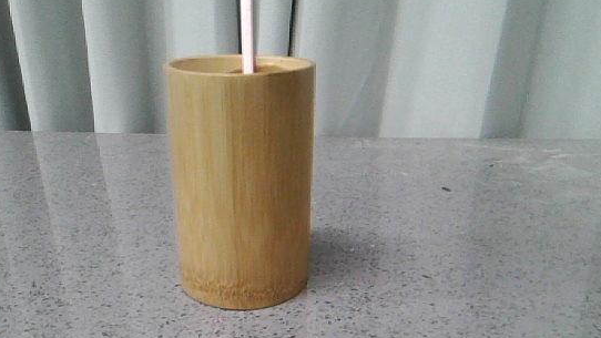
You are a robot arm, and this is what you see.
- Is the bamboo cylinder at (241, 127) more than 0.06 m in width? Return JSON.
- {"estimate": true}
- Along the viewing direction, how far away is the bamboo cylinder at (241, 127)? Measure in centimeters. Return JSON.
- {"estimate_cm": 26.0}
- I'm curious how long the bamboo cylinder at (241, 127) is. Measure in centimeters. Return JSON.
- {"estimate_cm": 14.7}
